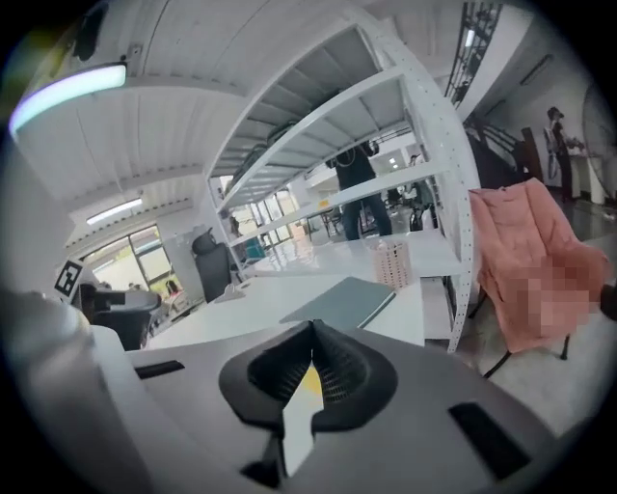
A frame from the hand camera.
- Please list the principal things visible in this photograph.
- Gripper, white table, grey flat object, metal shelving, pink basket, chairs, ceiling lights, people.
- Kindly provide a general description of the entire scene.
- A wide-angle view shows an indoor workspace with a black and grey gripper in the foreground and a white table beyond it. White metal shelving stands over the far part of the table, and a chair with a pink covering is to the right. A person in dark clothing stands behind the shelving, and lights are mounted on the pale ceiling.
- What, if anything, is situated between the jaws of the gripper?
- Possibly a slim white and yellow object, though this is unclear.
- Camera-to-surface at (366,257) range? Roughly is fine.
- 37 in
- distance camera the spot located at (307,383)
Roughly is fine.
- 6 in
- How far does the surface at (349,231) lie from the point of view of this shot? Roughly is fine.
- 59 in
